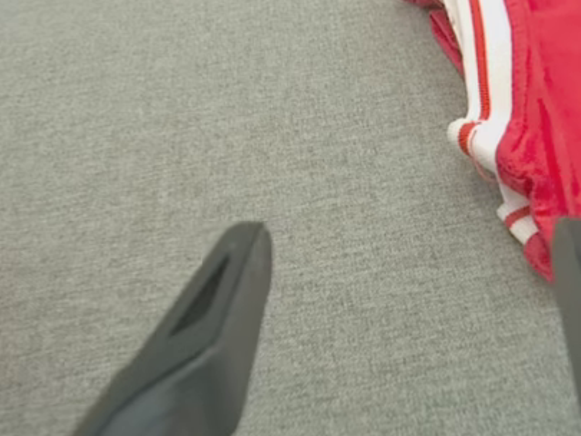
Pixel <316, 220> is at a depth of 221 mm.
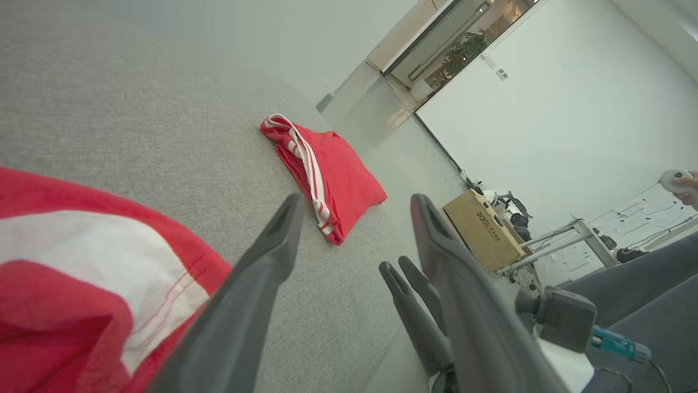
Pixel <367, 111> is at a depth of 2647 mm.
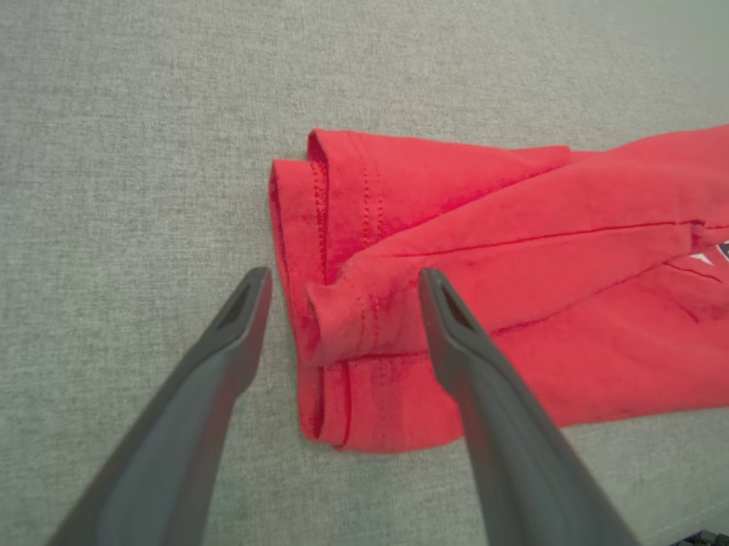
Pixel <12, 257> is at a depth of 106 mm.
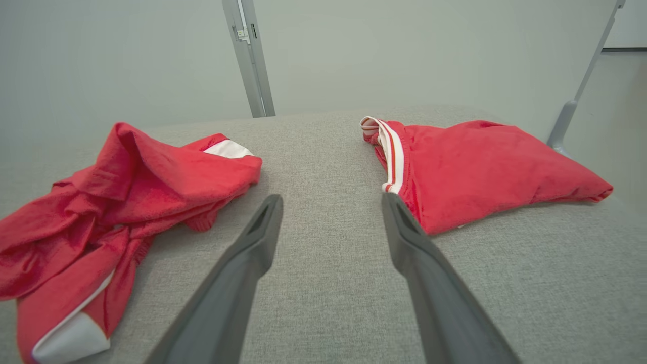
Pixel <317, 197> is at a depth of 258 mm.
